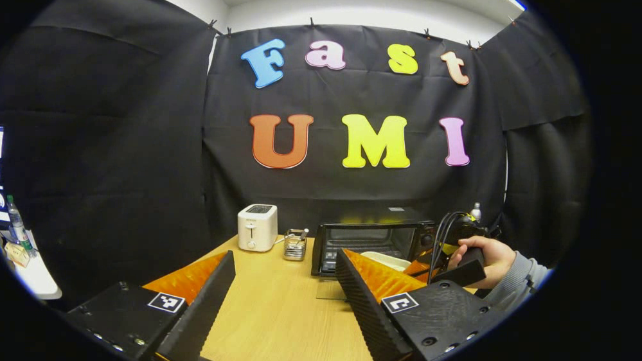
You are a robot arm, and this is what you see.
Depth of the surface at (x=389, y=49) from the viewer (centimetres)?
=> 95.1
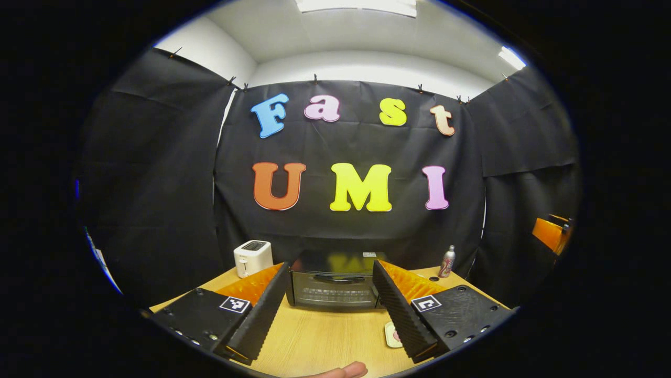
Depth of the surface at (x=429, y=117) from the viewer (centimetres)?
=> 89.1
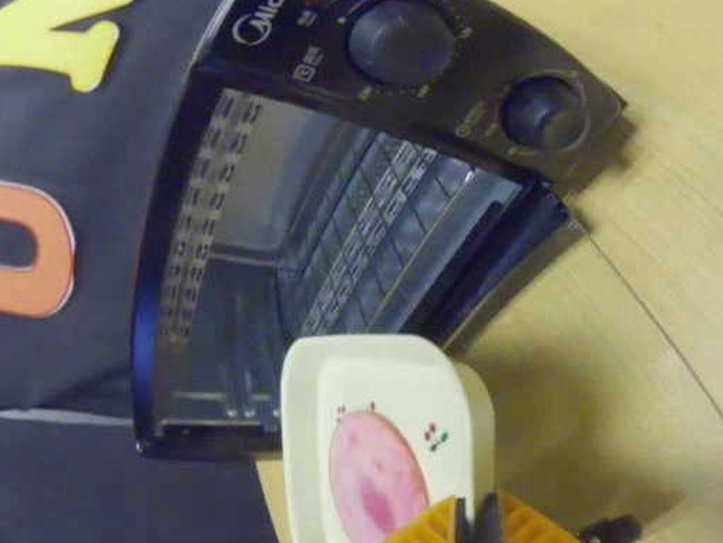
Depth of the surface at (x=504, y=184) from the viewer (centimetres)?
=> 23.5
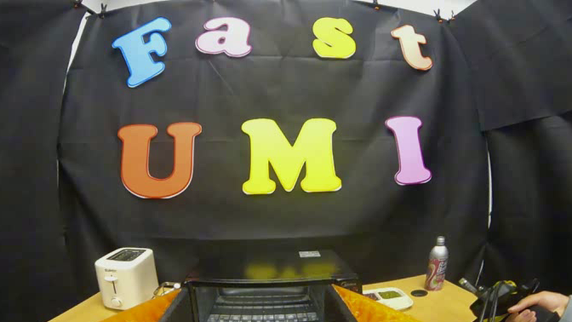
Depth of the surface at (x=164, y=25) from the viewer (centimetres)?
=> 96.2
